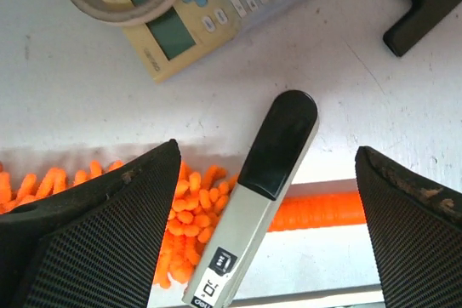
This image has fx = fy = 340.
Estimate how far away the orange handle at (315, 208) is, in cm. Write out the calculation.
Real size ≈ 2.2 cm
Opposite edges: (314, 196), (317, 227)
Size in the image = √((317 − 314)² + (227 − 196)²) = 31 px
Depth = focal length × real size / size in the image = 340 × 2.2 / 31 = 24.1 cm
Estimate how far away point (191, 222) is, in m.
0.225
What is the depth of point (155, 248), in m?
0.122
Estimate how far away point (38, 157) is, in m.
0.255
